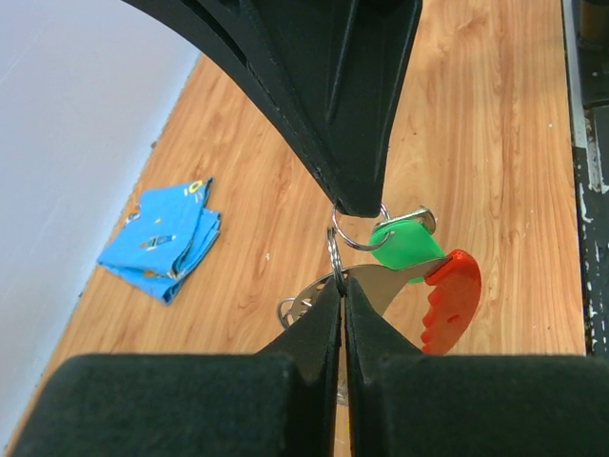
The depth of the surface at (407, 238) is 15.1 centimetres.
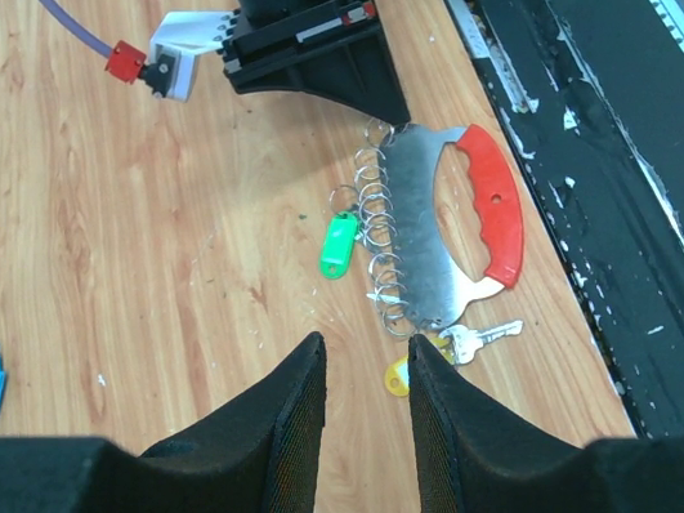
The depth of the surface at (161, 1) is 55.3 centimetres.
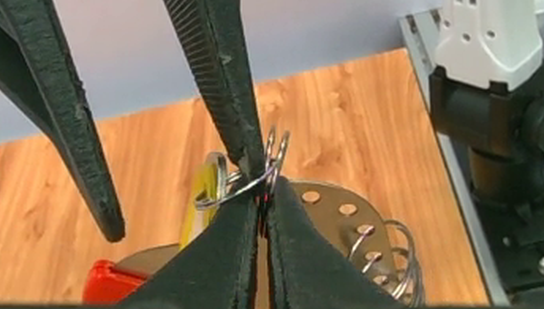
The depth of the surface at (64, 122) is 11.4 centimetres.
